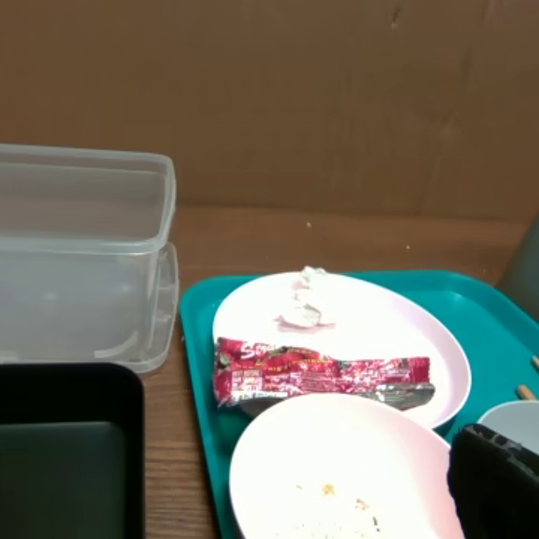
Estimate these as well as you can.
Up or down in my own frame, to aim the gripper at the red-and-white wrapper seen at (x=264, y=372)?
down
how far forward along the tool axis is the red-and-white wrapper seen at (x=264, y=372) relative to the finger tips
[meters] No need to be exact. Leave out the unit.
0.17
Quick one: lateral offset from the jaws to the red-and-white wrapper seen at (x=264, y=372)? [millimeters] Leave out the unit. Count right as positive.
+27
